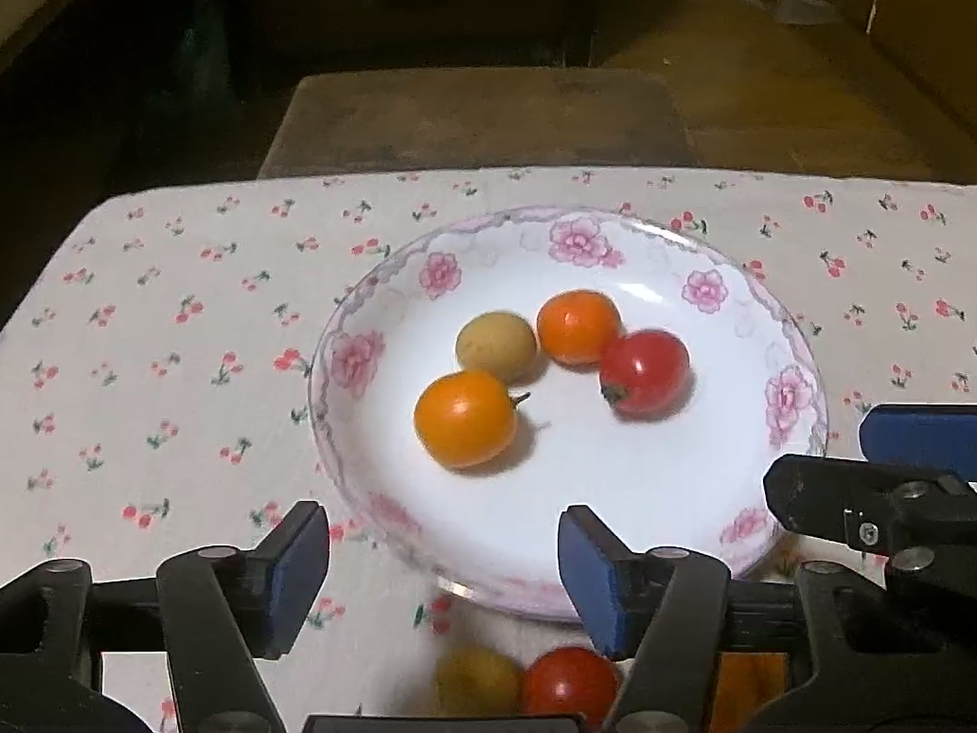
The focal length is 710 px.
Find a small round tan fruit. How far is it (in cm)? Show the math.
Pixel: (499, 344)
Opposite edges: (460, 330), (536, 358)
Size in pixels = √((536 − 460)² + (358 − 330)²) = 81 px
True size ≈ 3.1 cm
Distance = focal length × true size ÷ size in pixels = 710 × 3.1 ÷ 81 = 27.2 cm
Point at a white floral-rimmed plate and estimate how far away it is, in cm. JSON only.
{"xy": [678, 480], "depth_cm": 24.9}
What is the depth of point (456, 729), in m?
0.062
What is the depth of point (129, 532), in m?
0.246
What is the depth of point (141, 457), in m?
0.271
